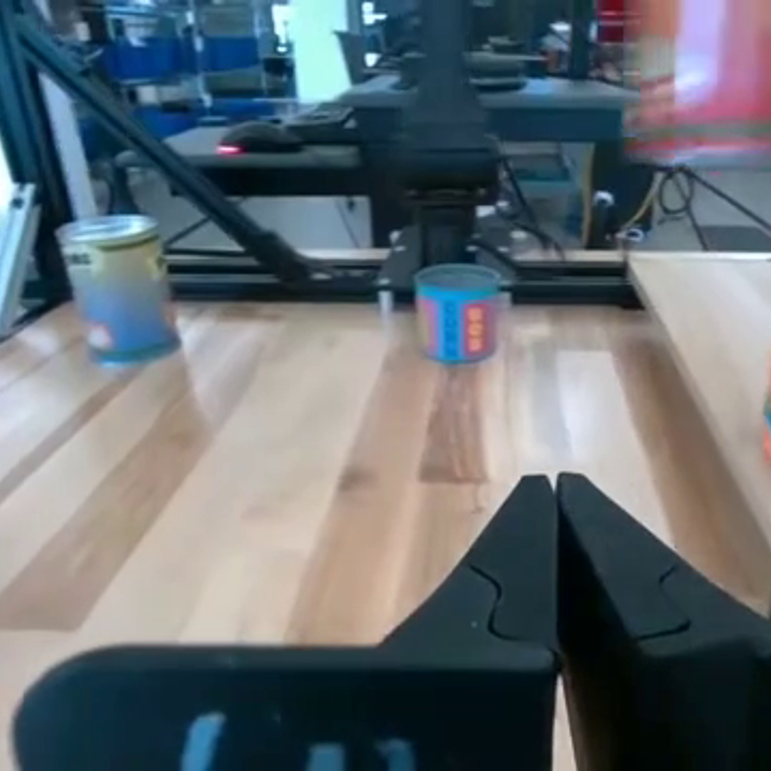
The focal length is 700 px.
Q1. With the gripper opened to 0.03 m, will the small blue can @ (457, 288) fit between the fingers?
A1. no

